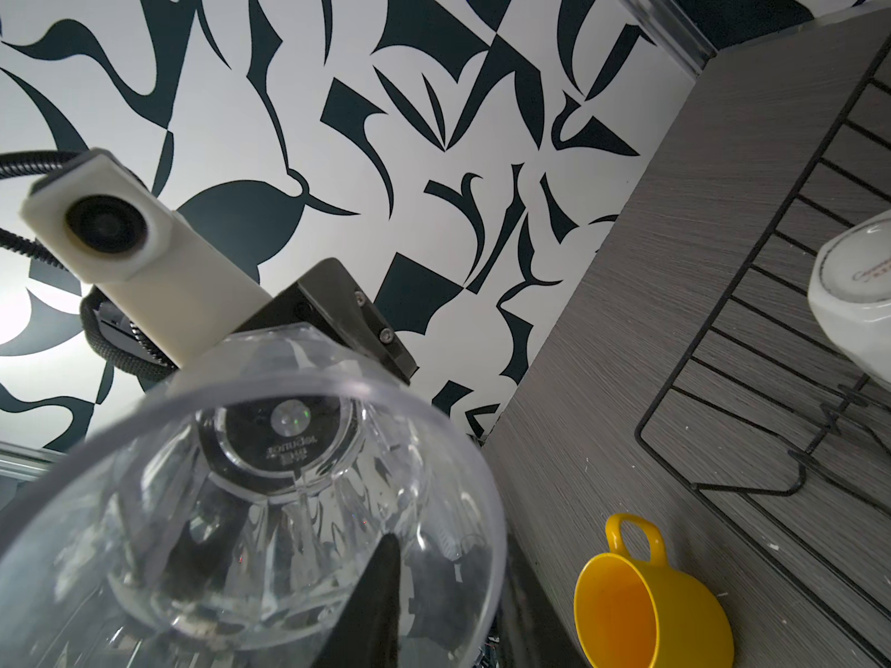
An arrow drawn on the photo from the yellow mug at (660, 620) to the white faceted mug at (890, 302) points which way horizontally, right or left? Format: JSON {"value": "right"}
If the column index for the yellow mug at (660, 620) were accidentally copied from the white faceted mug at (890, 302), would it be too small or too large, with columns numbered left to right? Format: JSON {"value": "too large"}
